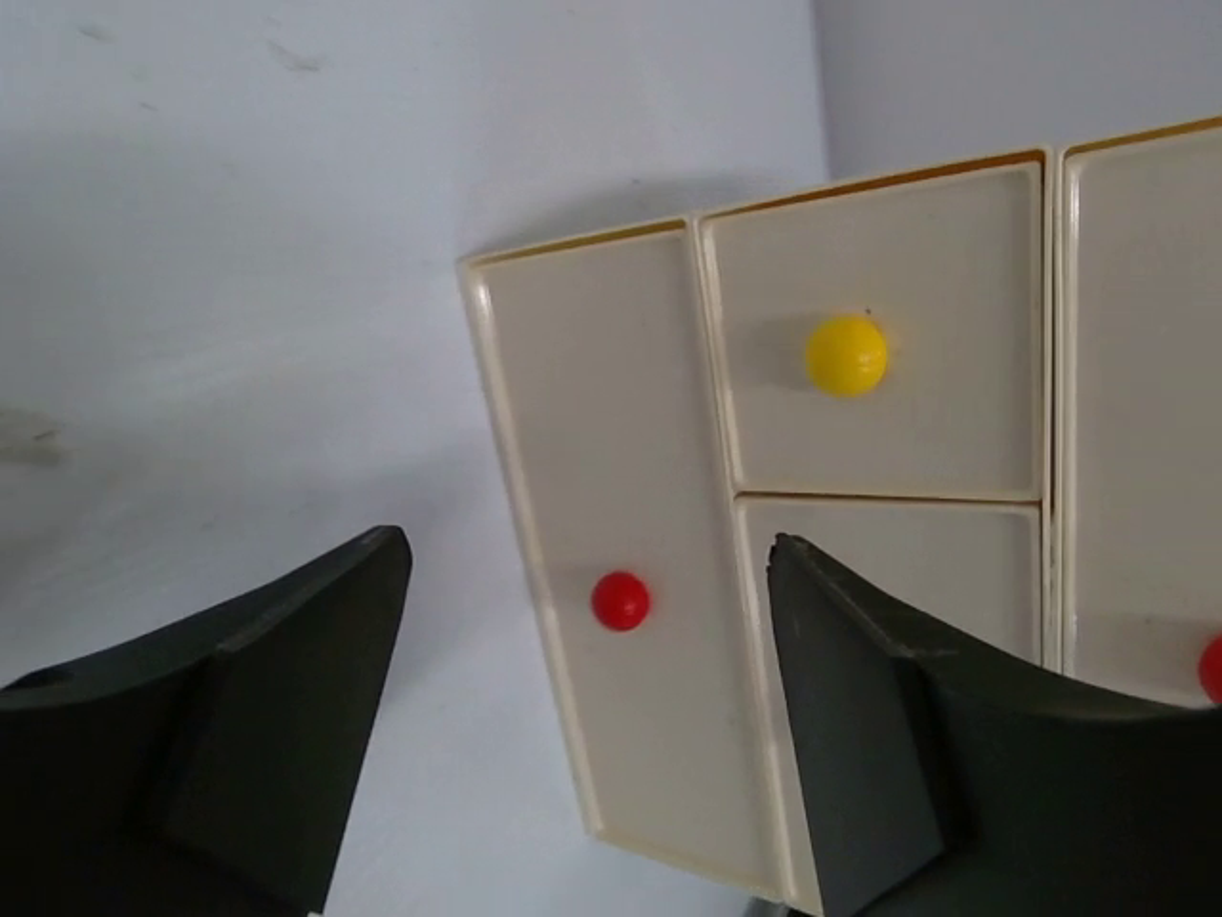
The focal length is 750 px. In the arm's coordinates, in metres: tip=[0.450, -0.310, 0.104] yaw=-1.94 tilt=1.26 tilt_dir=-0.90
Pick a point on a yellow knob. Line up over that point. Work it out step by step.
Yellow knob: pixel (846, 348)
Spot straight below the gripper: (320, 541)
Error right in the picture ≈ 0.053 m
Error up in the picture ≈ 0.047 m
Picture right, in the arm's axes = (cos(yaw), sin(yaw)) = (cos(-1.94), sin(-1.94)) = (-0.361, -0.933)
Picture up, in the arm's axes = (-sin(yaw), cos(yaw)) = (0.933, -0.361)
Move = error right · picture right + error up · picture up = 0.053 · (-0.361, -0.933) + 0.047 · (0.933, -0.361) = (0.025, -0.066) m
Target = tip + move = (0.450, -0.310) + (0.025, -0.066) = (0.475, -0.376) m
Distance to move = √(0.025² + (-0.066)²) = 0.071 m
Lined up to begin with (within 0.02 m)? 0.071 ≥ 0.02, so no
